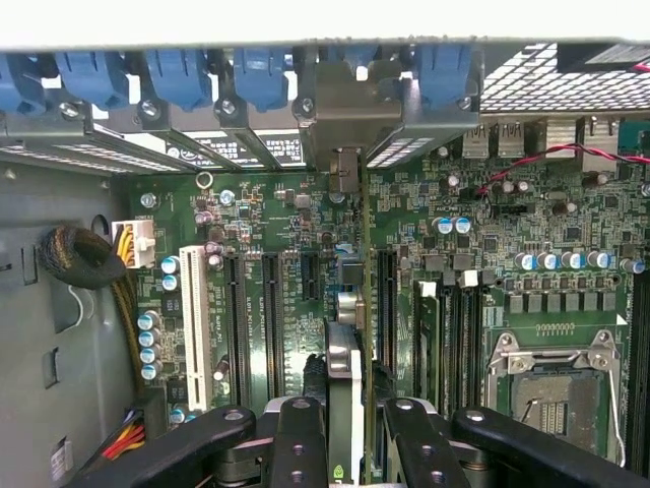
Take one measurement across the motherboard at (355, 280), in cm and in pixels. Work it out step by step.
True size ≈ 26.5 cm
Edges: (156, 263), (633, 305)
Apparent size = √((633 − 156)² + (305 − 263)²) = 479 px
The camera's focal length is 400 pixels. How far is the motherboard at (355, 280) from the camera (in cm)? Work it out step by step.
Distance = focal length × true size ÷ apparent size = 400 × 26.5 ÷ 479 = 22.1 cm
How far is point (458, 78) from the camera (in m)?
0.091
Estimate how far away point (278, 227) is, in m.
0.214
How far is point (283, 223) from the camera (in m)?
0.214
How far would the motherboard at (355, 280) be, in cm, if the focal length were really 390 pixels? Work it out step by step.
Distance = focal length × true size ÷ apparent size = 390 × 26.5 ÷ 479 = 21.6 cm
